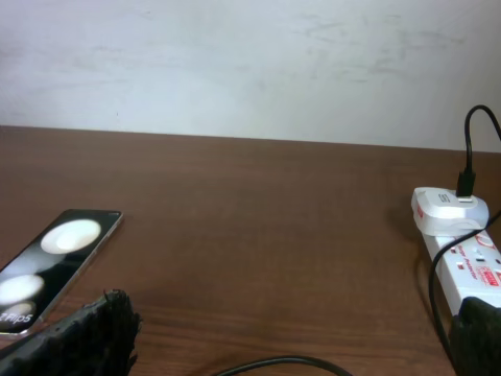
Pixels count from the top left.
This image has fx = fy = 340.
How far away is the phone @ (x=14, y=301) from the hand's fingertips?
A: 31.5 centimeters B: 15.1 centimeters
A
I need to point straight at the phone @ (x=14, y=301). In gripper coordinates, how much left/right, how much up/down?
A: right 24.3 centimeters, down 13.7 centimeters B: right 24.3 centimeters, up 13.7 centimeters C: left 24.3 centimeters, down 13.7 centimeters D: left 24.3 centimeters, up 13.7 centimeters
C
